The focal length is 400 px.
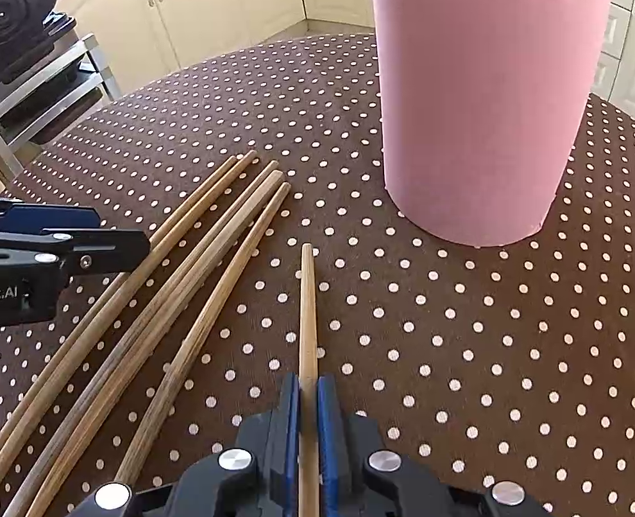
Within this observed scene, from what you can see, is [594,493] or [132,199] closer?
[594,493]

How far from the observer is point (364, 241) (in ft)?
0.517

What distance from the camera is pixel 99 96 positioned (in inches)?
29.13

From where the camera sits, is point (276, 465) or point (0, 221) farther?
point (0, 221)

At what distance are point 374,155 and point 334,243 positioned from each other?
0.191 feet

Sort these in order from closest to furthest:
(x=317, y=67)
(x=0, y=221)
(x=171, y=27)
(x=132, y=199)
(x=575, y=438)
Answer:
(x=575, y=438) < (x=0, y=221) < (x=132, y=199) < (x=317, y=67) < (x=171, y=27)

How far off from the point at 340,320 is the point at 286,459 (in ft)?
0.216

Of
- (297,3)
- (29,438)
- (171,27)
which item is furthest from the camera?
(297,3)

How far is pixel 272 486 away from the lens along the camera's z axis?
69 mm

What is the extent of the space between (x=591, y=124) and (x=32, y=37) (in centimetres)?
87.7

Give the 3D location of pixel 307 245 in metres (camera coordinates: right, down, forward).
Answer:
(-0.004, -0.005, 0.158)

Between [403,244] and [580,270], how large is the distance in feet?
0.248

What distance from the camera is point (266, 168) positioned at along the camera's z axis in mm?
191

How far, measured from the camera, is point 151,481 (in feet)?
0.357

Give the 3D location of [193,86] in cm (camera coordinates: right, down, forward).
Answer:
(-9.1, -13.0, 26.6)

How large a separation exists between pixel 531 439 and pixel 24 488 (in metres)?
0.186

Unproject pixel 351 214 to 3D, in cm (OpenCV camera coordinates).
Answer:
(1.4, -1.9, 16.7)

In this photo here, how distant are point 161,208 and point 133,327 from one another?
6.9 centimetres

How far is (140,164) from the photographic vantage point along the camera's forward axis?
0.216 metres

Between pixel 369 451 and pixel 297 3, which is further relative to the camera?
pixel 297 3

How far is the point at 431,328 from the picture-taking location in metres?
0.131

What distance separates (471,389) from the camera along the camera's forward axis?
0.380ft

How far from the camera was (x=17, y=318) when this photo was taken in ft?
0.332
